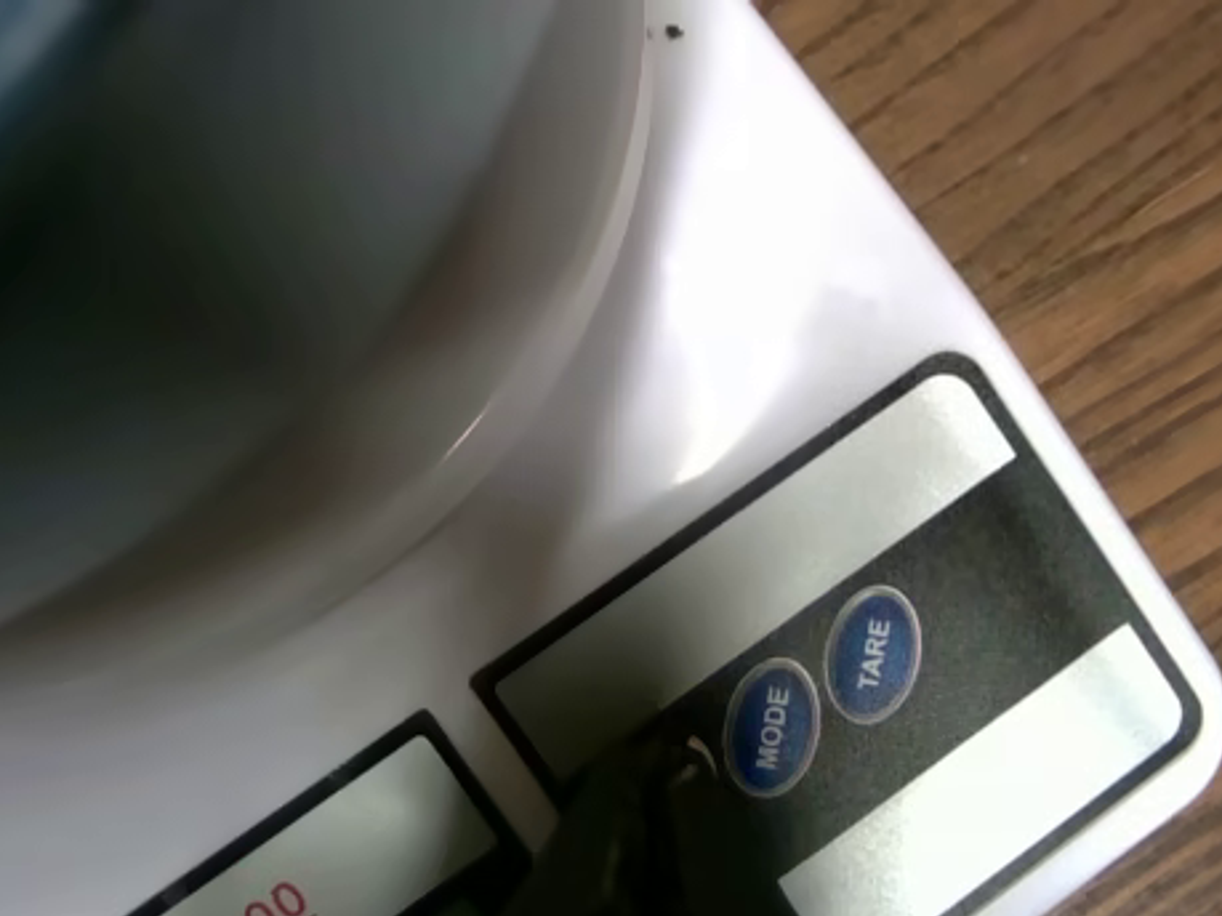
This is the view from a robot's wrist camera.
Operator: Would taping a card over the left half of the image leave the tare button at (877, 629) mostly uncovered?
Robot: Yes.
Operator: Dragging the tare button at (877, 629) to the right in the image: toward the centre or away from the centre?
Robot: Away from the centre.
